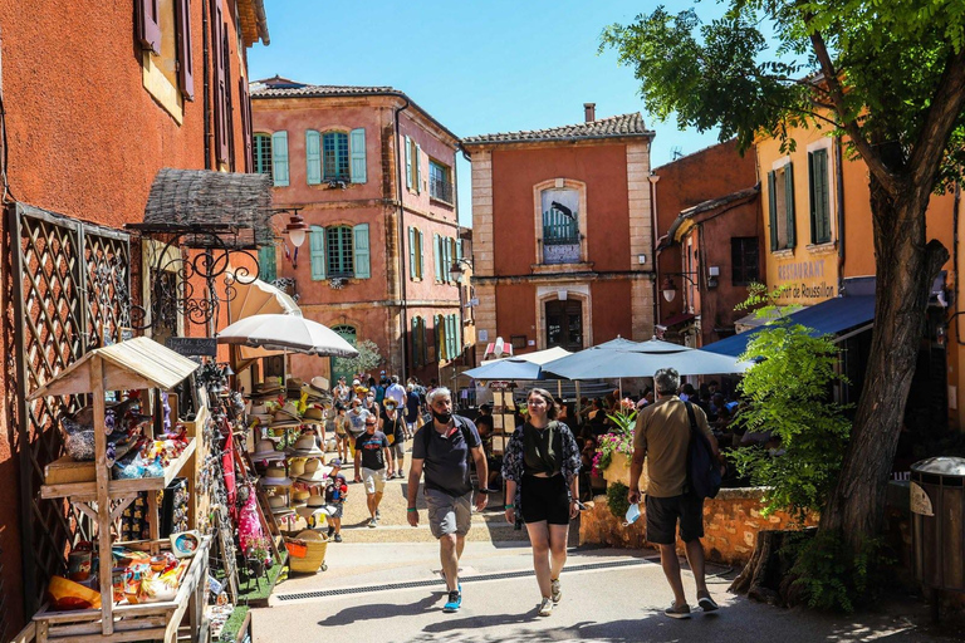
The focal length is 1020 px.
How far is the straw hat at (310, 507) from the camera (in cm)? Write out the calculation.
Endpoints: (294, 505), (323, 504)
Physical span ≈ 30.3 cm
Apparent span = √((323 - 294)² + (505 - 504)²) = 29 px
Depth = focal length × physical span / apparent span = 1020 × 30.3 / 29 = 1065.7 cm
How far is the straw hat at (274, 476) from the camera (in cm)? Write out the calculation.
Endpoints: (260, 480), (292, 480)
Physical span ≈ 31.5 cm
Apparent span = 292 - 260 = 32 px
Depth = focal length × physical span / apparent span = 1020 × 31.5 / 32 = 1004.1 cm
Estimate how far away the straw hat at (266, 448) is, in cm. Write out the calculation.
Endpoints: (252, 455), (284, 455)
Physical span ≈ 32.8 cm
Apparent span = 284 - 252 = 32 px
Depth = focal length × physical span / apparent span = 1020 × 32.8 / 32 = 1045.5 cm
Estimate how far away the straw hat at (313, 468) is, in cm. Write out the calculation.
Endpoints: (298, 478), (331, 468)
Physical span ≈ 36.7 cm
Apparent span = √((331 - 298)² + (478 - 468)²) = 34 px
Depth = focal length × physical span / apparent span = 1020 × 36.7 / 34 = 1101.0 cm
